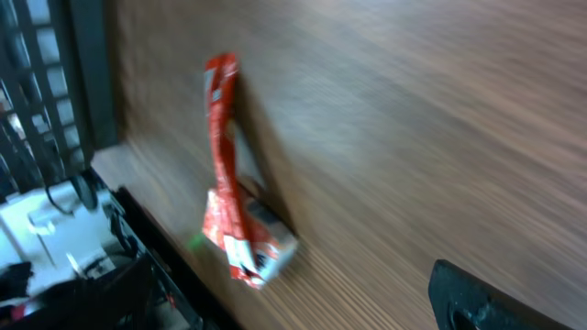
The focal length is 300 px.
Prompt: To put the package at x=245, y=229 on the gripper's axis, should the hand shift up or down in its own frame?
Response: down

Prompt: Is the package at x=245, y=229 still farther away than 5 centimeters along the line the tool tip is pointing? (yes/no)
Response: yes

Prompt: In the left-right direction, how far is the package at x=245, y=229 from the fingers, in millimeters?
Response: left 30 millimeters

